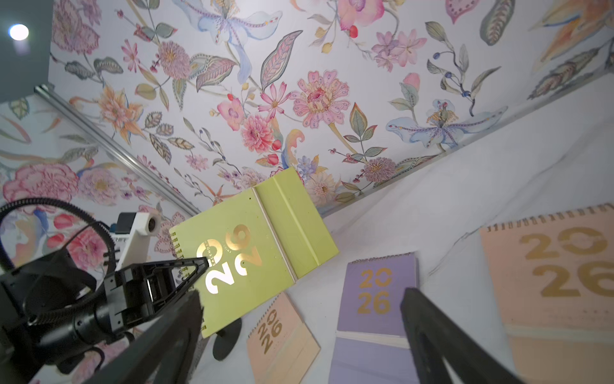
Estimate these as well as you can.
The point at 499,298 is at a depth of 10.7 inches.
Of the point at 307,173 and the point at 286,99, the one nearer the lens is the point at 286,99.
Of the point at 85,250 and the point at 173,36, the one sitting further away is the point at 85,250.
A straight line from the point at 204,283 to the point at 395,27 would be 22.0 inches long.
